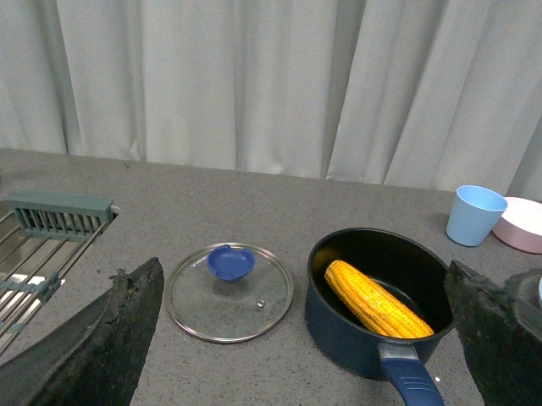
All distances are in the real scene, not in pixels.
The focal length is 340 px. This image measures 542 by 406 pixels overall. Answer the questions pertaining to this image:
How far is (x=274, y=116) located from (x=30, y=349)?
650 millimetres

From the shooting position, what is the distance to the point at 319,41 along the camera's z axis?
22.89 inches

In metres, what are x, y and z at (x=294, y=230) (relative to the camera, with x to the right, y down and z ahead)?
(0.040, 0.038, 0.578)

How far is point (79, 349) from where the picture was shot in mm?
64

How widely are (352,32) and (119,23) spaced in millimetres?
421

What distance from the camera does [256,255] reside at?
51.5 cm

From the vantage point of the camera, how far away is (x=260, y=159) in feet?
2.412

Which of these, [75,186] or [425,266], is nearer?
[425,266]

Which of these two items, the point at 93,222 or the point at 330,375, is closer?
the point at 330,375

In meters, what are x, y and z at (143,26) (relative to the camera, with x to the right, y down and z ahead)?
(-0.228, -0.327, 0.601)

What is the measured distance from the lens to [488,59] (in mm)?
589

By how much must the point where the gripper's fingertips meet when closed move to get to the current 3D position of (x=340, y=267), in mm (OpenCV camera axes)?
(78, 56, 322)

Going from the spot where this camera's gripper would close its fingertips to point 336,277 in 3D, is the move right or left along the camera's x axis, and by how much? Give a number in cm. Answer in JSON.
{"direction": "right", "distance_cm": 7.1}

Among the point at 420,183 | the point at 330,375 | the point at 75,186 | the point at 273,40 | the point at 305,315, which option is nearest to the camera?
the point at 330,375

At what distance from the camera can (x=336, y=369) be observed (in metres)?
0.369

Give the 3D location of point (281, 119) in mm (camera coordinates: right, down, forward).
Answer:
(22, -178, 679)

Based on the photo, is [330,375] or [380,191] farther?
[380,191]

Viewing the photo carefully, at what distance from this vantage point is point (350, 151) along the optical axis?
0.692 m

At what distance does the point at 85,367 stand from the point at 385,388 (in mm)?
367

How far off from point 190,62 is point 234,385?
544 millimetres

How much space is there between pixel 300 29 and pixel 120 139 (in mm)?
438

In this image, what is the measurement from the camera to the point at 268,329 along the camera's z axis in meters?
0.404

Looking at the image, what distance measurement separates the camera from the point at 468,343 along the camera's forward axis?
0.088 m

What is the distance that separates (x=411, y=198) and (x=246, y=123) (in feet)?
1.221

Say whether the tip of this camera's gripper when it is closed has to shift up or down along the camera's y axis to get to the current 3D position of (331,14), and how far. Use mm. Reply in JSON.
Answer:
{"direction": "up", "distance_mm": 342}

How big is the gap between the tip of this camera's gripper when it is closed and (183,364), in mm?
318

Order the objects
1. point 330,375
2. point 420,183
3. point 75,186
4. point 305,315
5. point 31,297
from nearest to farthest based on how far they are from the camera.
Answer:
point 330,375, point 305,315, point 31,297, point 75,186, point 420,183
